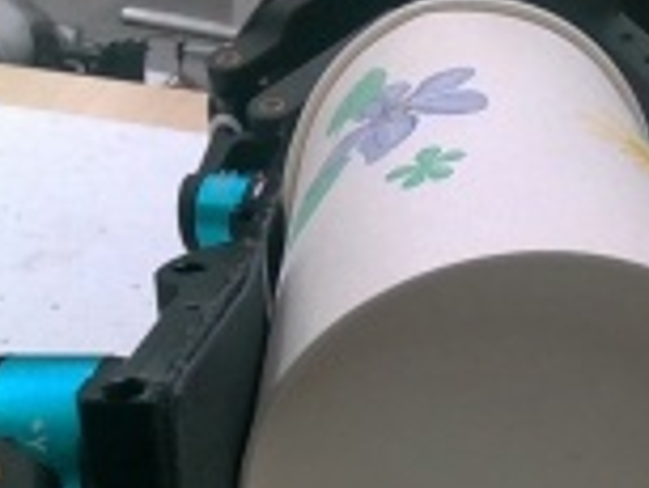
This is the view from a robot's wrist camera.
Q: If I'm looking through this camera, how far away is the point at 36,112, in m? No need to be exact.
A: 0.54 m from the camera.
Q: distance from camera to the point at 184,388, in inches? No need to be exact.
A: About 3 in from the camera.
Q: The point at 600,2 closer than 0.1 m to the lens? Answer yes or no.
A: No
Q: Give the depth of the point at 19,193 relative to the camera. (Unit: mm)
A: It's 452 mm away.
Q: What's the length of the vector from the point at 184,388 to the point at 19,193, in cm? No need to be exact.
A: They're about 40 cm apart.
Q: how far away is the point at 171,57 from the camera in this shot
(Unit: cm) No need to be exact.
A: 243 cm, roughly.
